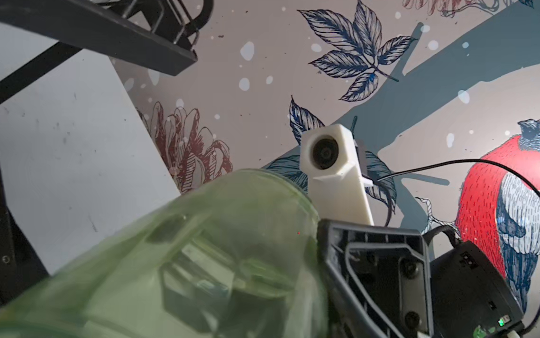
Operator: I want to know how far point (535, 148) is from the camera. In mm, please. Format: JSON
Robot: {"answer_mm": 527}
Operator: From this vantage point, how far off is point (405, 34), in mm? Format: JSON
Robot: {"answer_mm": 559}
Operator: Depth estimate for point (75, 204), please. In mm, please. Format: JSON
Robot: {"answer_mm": 402}
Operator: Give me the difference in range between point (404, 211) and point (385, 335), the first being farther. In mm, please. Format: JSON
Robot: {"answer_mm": 480}
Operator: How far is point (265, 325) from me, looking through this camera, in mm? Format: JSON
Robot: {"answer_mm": 79}
